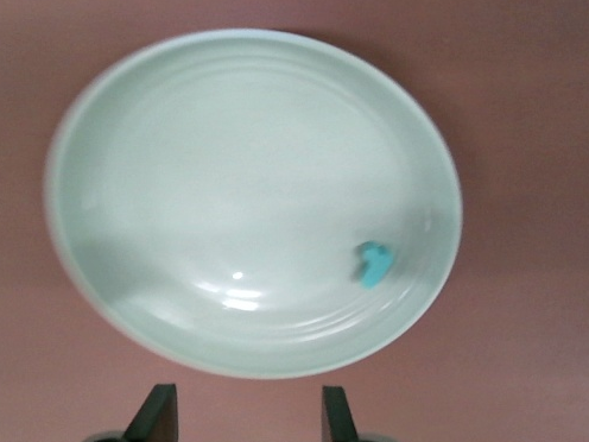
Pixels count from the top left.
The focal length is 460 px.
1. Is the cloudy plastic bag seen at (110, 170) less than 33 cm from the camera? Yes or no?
I can't tell, because I don't see any cloudy plastic bag.
2. quick q: the point at (23, 361) farther from cam than the green plate seen at (113, 109)? Yes or no?
yes
3. Say which is more distant from the camera: the point at (460, 100) or the teal letter seen at (375, 263). Reply in plain English.
Comparing how far the point at (460, 100) and the teal letter seen at (375, 263) are from the camera, the farther is the teal letter seen at (375, 263).
